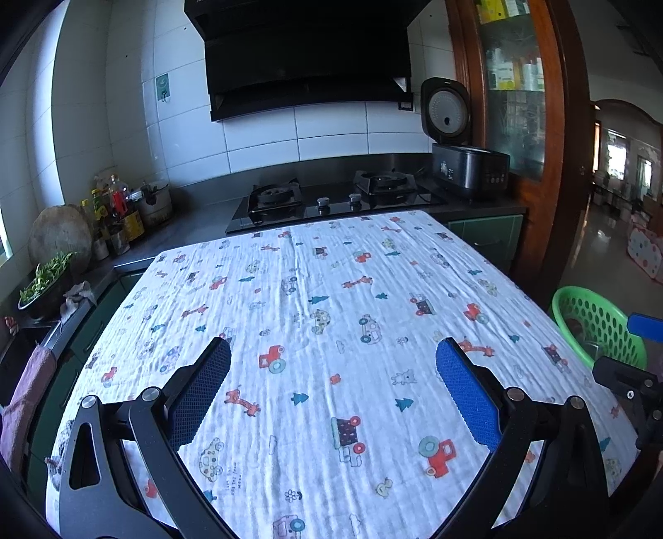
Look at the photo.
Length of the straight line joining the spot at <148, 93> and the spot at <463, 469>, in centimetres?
About 153.4 cm.
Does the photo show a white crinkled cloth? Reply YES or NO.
YES
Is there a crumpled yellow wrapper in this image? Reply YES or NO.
NO
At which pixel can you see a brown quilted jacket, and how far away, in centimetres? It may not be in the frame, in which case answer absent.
absent
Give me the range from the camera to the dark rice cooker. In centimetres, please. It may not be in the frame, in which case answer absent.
It's 76.2 cm away.
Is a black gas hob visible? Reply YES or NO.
YES
